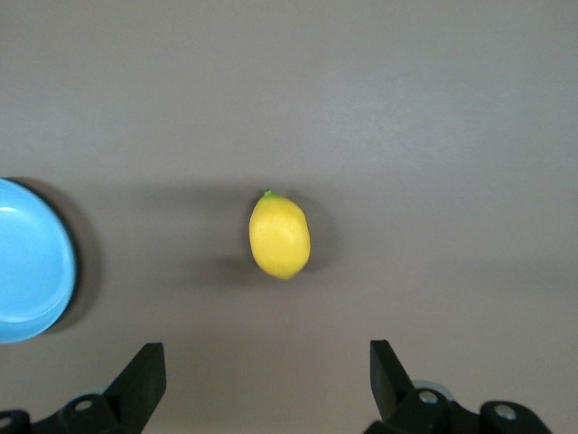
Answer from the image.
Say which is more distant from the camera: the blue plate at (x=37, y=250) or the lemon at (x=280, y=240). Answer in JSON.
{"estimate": "blue plate"}

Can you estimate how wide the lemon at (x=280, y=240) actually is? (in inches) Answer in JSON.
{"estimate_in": 2.6}

